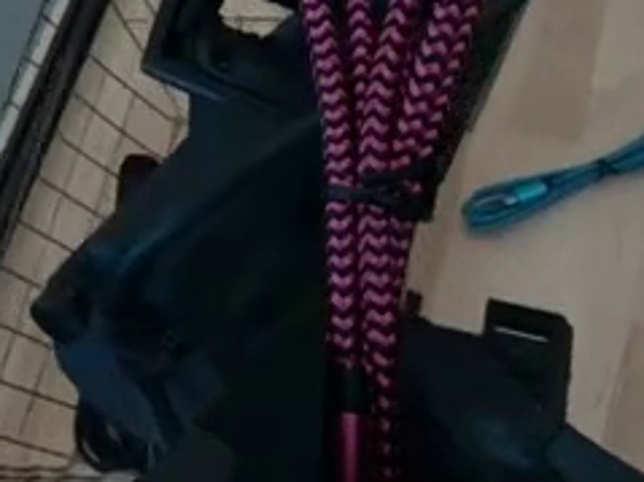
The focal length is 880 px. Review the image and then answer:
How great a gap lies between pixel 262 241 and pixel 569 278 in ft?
1.167

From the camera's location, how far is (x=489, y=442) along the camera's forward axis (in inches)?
2.90

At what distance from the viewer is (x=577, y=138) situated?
553 mm

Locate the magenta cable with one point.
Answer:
[392,20]

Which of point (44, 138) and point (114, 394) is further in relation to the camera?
point (44, 138)

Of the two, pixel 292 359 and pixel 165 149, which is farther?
pixel 165 149

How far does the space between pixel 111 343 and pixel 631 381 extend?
36.9 centimetres

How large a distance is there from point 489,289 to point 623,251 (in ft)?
0.271

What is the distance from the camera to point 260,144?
0.210 metres

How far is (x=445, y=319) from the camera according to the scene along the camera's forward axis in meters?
0.522

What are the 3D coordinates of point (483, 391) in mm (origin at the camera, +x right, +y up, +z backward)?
(15, -14, -84)

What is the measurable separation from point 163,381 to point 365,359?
12.9 centimetres

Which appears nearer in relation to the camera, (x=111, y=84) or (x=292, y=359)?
(x=292, y=359)

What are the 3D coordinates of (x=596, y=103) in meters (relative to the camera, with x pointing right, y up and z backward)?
(0.174, 0.088, -0.560)

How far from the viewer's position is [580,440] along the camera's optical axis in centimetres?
7.4

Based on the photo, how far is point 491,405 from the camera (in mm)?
81

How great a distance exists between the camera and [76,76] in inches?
23.89

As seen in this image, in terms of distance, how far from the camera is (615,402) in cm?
49.7
